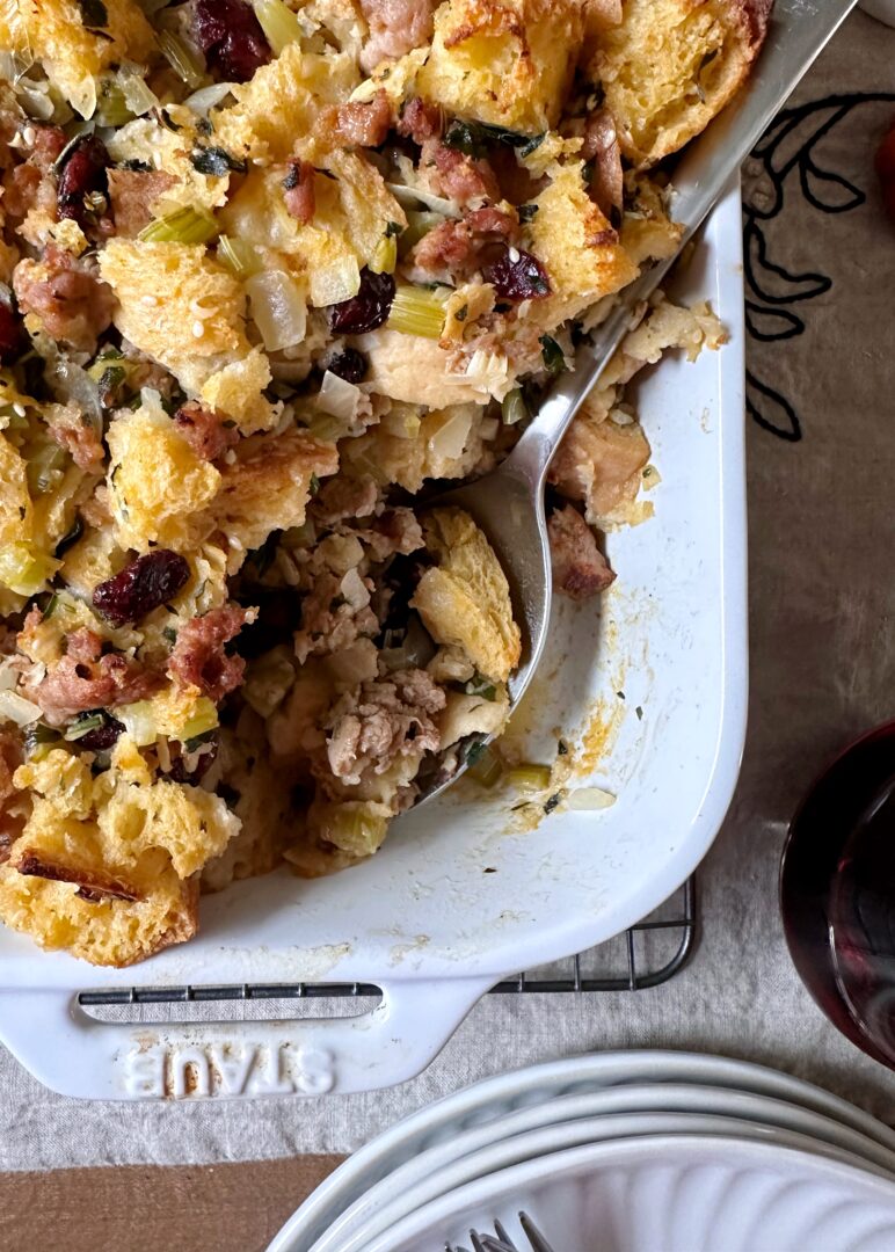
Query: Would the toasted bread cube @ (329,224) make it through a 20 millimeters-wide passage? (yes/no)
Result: No.
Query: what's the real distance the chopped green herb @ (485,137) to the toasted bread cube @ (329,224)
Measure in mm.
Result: 40
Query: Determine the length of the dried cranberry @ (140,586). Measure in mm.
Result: 21
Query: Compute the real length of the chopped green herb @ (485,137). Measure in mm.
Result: 21
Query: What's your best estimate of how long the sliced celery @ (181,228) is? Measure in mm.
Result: 16
